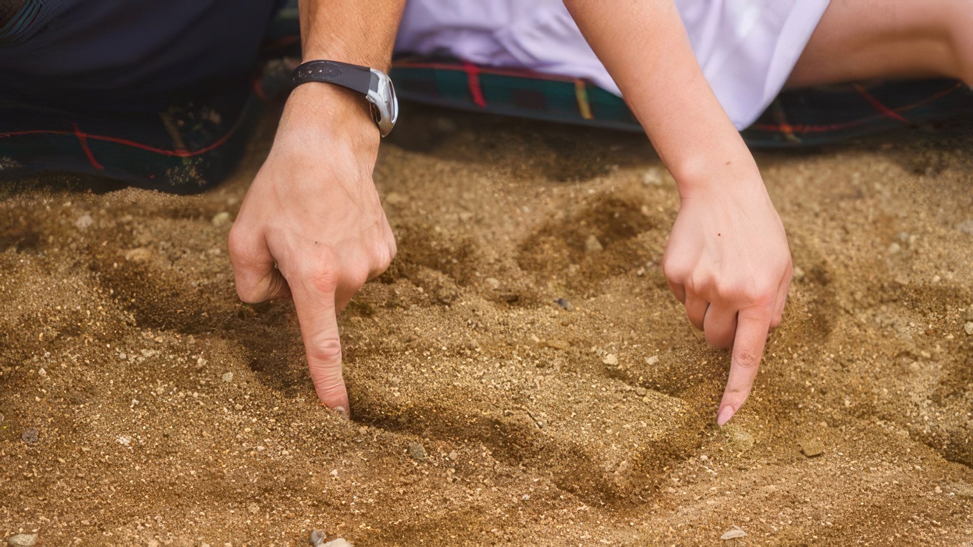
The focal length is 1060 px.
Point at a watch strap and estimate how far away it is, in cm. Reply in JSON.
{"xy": [335, 74], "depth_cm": 66.3}
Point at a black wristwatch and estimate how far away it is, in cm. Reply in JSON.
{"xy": [358, 84], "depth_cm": 66.6}
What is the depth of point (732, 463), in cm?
65.6
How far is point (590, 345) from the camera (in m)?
0.726
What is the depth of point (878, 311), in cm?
76.6
